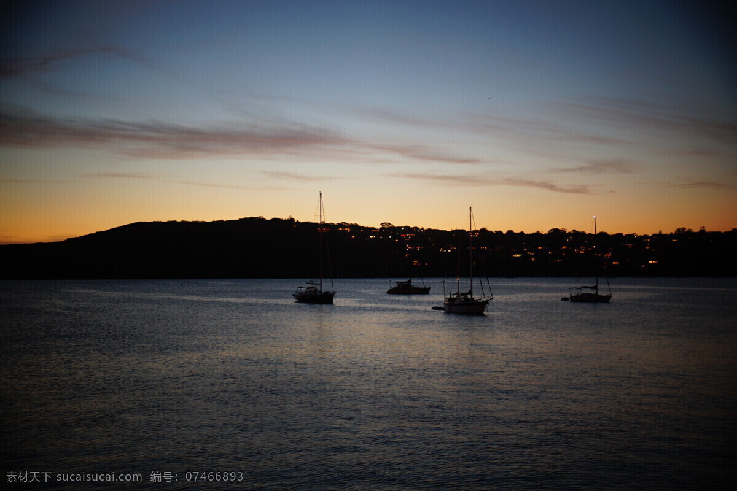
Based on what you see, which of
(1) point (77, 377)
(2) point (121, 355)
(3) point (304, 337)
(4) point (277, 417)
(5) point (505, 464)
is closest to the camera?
(5) point (505, 464)

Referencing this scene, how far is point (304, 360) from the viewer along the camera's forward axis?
4591 centimetres

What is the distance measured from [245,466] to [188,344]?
38.3 metres

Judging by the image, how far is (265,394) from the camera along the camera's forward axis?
33.2 meters

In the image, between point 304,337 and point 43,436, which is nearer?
point 43,436

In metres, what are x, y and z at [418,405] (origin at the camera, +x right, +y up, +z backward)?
(2.62, -8.39, -30.16)

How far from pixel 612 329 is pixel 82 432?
204 ft

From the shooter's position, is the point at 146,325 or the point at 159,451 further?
the point at 146,325

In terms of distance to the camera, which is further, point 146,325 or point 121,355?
point 146,325

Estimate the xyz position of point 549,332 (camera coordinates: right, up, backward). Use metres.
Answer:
(21.23, -10.17, -67.31)

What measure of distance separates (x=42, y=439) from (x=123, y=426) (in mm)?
3252

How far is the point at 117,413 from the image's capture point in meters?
28.5

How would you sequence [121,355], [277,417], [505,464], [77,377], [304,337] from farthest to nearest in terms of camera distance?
[304,337] > [121,355] > [77,377] > [277,417] > [505,464]

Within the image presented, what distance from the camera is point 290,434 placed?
82.2ft

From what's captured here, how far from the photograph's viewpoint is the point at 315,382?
3672cm

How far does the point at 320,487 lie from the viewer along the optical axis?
63.5 ft

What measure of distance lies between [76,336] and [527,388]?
172 ft

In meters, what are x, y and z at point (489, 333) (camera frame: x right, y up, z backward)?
(13.75, -10.04, -65.56)

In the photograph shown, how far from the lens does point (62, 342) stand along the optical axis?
2331 inches

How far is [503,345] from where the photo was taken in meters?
55.5

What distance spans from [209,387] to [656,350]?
3969 centimetres

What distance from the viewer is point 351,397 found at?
32.2 meters

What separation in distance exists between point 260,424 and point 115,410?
8.15 meters
